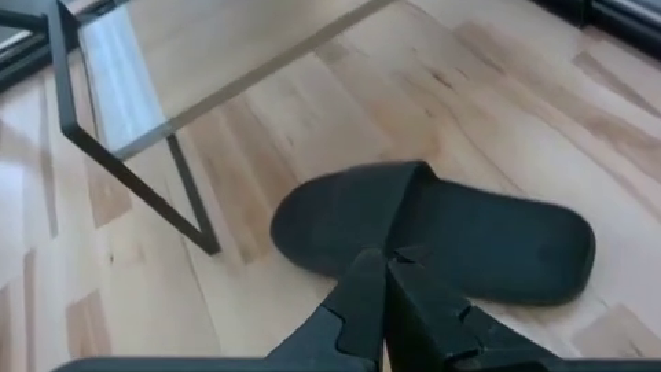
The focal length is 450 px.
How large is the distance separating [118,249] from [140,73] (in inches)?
7.79

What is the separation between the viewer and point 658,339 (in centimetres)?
26.9

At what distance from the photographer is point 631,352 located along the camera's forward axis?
10.61 inches

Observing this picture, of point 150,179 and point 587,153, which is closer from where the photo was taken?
point 587,153

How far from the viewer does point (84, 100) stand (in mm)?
315

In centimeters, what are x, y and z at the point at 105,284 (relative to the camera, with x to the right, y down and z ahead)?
(-21.6, 9.5, 43.0)

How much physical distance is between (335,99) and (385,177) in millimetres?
176

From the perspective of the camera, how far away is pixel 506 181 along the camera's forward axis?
0.360 meters

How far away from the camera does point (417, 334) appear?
0.073 m

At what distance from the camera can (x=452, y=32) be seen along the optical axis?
478 millimetres

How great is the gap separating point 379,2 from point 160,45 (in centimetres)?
17.7

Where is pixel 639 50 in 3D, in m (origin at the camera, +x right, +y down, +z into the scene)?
(0.276, -0.121, 0.390)

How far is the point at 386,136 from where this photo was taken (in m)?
0.425

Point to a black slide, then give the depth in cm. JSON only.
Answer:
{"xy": [450, 236], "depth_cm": 32.1}

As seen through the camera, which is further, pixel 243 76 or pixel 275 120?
pixel 275 120

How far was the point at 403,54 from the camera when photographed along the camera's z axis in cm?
48.3

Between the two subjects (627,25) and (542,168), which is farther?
(627,25)

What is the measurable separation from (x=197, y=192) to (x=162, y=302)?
0.379ft
